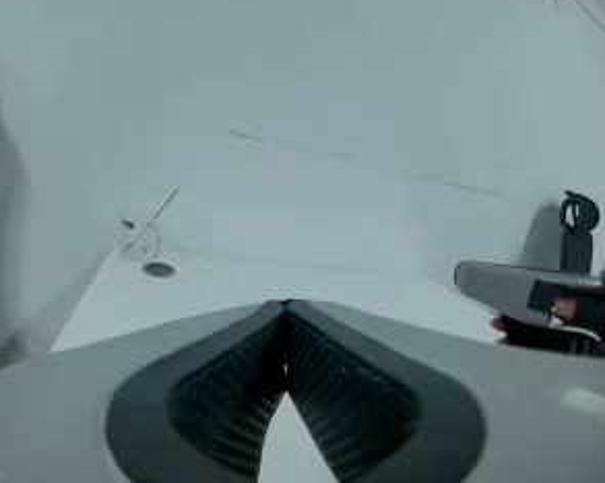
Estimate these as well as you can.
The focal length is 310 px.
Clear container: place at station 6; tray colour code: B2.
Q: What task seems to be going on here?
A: Possibly handling items on a white surface
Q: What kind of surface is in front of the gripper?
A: It is a plain white surface, like a tabletop, with pale walls around it.
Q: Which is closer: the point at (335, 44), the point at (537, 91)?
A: Closer: the point at (335, 44)
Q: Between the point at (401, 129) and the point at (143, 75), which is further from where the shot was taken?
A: The point at (401, 129) is further away.
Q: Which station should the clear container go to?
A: Station 6
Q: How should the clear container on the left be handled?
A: Grip it gently and keep it upright so the thin stick in it doesn't tip it over.
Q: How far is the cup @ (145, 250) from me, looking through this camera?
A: That's 621 millimeters.
